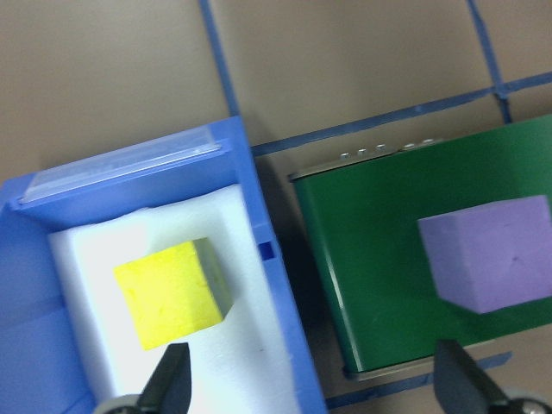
Query: What's the z-distance of point column 255, row 203 from the camera?
(A) 0.240m
(B) 0.026m
(C) 0.114m
(D) 0.054m
Result: A
Query: What's the z-distance of point column 42, row 228 from the camera?
(A) 0.649m
(B) 0.323m
Result: B
Query: What's the z-distance of point column 261, row 164 from the camera?
(A) 0.180m
(B) 0.366m
Result: B
Query: What's the z-distance of point column 329, row 277 from the camera?
(A) 0.553m
(B) 0.287m
Result: B
Query: What's the z-distance of point column 381, row 27 from the camera?
(A) 0.784m
(B) 0.175m
(C) 0.371m
Result: C
Query: What's the z-distance of point column 292, row 140 from the camera?
(A) 0.367m
(B) 0.226m
Result: A
Query: Along the viewing direction, how far away is point column 59, row 254?
(A) 0.328m
(B) 0.620m
Result: A
